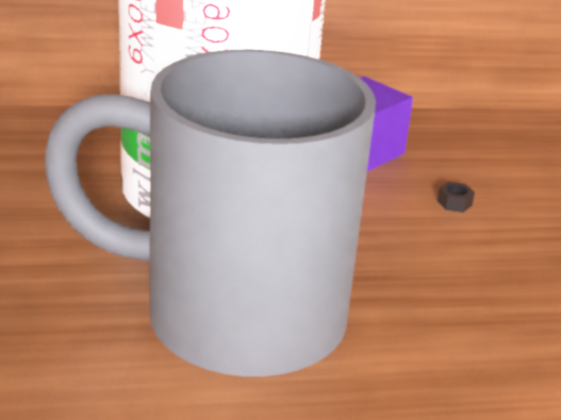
Query: Which is further into the scene, the mug located at (237, 203) or the nut located at (456, 197)?
Result: the nut
Query: Which is further into the scene, point (534, 221) or point (85, 222)?
Result: point (534, 221)
Query: Which is further into the scene, point (325, 54) or point (489, 318)?
Result: point (325, 54)
